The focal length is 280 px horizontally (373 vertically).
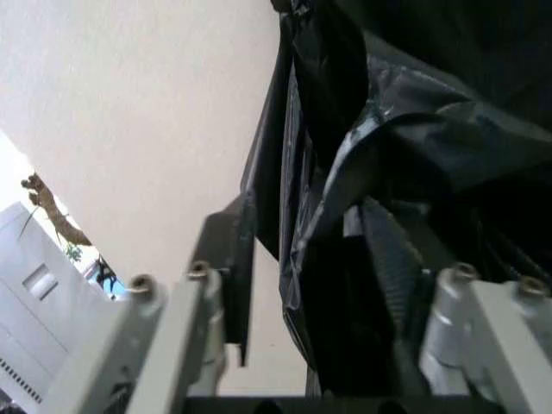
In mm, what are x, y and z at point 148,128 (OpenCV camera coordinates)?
(-159, -77, 354)

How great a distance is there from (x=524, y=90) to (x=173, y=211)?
390mm

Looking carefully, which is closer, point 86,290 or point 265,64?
point 265,64

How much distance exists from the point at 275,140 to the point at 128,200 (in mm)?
310

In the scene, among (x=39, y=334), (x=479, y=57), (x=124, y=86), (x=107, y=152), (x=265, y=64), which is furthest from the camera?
(x=39, y=334)

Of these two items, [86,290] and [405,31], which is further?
[86,290]

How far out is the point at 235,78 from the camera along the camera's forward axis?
27.7 cm

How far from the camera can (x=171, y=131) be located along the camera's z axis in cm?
34.1

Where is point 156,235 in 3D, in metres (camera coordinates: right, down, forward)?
(-0.191, 0.033, 0.455)

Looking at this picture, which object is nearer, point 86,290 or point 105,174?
point 105,174

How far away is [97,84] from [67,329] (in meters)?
0.926

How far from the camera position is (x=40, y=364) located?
3.004ft

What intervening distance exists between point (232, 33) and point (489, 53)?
199mm

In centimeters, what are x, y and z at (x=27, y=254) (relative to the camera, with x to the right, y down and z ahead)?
(-86.2, 11.9, 96.4)

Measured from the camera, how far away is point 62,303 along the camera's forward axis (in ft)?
3.276

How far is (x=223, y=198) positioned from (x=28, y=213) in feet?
3.414

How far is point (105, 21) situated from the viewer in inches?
11.99

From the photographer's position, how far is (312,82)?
0.623 ft

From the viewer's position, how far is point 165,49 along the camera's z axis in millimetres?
293

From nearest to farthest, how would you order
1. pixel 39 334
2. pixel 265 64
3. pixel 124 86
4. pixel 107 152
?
pixel 265 64 < pixel 124 86 < pixel 107 152 < pixel 39 334

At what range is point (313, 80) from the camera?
0.621ft

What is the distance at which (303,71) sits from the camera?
0.190 metres

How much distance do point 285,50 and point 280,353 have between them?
370mm
